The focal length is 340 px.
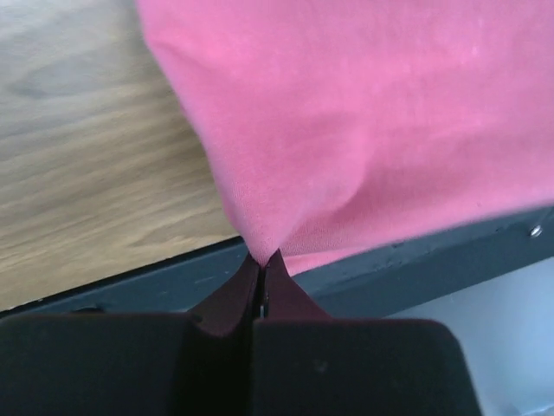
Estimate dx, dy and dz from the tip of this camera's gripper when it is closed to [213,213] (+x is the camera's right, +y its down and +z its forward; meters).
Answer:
(-0.032, -0.018, 0.049)

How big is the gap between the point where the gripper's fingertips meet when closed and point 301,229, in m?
0.03

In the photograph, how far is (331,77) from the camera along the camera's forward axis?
0.529 ft

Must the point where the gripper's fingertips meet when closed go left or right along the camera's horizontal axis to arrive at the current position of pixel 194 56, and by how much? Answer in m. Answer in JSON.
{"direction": "left", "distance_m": 0.031}

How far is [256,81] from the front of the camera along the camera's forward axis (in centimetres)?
15.6

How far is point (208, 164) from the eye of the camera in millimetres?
181

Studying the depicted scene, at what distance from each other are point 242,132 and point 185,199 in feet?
0.17

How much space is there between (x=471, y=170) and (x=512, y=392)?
1.054ft

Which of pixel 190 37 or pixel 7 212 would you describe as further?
pixel 7 212

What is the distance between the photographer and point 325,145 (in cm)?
17.7

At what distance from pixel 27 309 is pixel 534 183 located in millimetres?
327

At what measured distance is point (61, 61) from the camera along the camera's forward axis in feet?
0.46

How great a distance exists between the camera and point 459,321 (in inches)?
12.86

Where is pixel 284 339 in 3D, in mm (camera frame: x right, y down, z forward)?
(0, 12, 32)

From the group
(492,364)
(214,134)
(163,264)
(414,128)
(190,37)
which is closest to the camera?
(190,37)

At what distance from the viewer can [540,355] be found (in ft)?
1.24

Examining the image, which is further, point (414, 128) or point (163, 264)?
point (163, 264)

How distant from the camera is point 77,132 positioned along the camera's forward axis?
15.6 cm

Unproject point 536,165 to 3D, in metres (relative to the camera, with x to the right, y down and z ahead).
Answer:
(0.160, -0.029, 0.208)

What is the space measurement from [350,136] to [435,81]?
52 mm

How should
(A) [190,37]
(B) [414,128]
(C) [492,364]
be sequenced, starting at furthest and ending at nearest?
(C) [492,364] → (B) [414,128] → (A) [190,37]

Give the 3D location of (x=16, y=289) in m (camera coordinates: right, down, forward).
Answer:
(-0.153, 0.045, 0.195)

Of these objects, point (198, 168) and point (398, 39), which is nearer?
point (398, 39)

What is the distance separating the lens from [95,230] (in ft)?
0.61

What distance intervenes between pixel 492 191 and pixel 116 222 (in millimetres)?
224

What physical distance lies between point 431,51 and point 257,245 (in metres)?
0.13

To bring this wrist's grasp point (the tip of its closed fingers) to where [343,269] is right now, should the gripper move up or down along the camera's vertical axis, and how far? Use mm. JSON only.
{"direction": "down", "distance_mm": 24}
